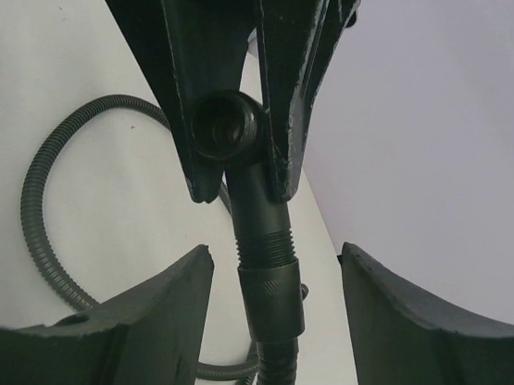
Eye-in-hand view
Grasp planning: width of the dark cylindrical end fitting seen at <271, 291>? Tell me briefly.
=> I'd say 0.8 inches.
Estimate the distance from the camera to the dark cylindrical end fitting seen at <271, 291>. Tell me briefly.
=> About 4.9 inches.
